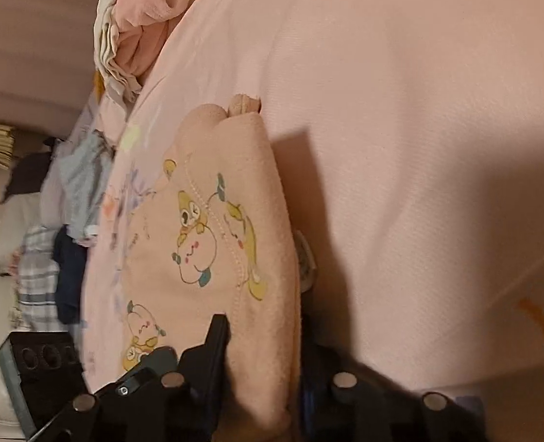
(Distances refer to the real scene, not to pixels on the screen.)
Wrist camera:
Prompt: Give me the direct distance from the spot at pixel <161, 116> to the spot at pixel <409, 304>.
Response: 348 millimetres

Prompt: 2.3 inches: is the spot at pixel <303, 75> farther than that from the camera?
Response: yes

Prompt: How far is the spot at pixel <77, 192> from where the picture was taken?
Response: 670 millimetres

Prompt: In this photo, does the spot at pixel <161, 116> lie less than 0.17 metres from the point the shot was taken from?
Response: no

